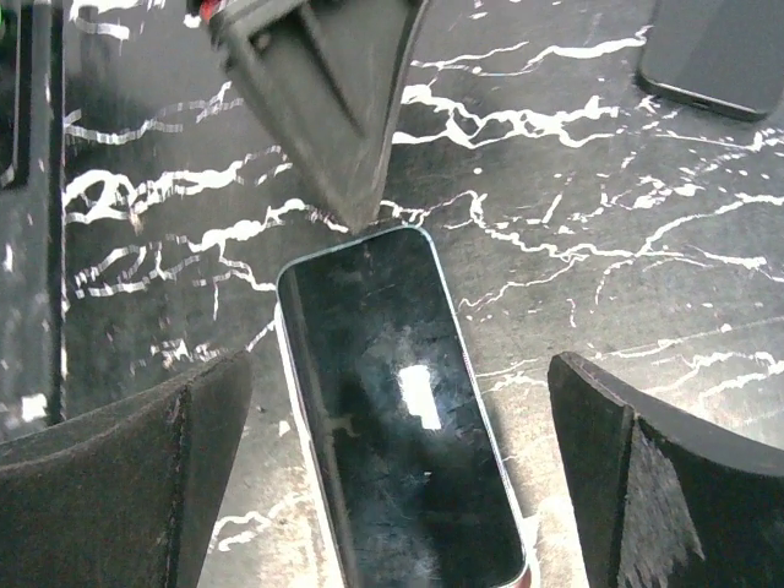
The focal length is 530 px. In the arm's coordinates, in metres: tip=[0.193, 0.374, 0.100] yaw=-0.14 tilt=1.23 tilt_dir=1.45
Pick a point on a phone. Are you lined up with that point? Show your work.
Phone: pixel (415, 496)
Where the gripper would land if lowered straight down: (412, 408)
Gap right in the image ≈ 0.002 m
Gap up in the image ≈ -0.036 m
Image right, in the arm's axes = (cos(yaw), sin(yaw)) = (cos(-0.14), sin(-0.14)) = (0.990, -0.140)
Image up, in the arm's axes = (-sin(yaw), cos(yaw)) = (0.140, 0.990)
Move = gap right × image right + gap up × image up = 0.002 × (0.990, -0.140) + (-0.036) × (0.140, 0.990) = (-0.003, -0.036) m
Target = tip + move = (0.193, 0.374) + (-0.003, -0.036) = (0.190, 0.338) m
Length of the move = √((-0.003)² + (-0.036)²) = 0.036 m
Lined up (within 0.02 m)? 0.036 ≥ 0.02, so no
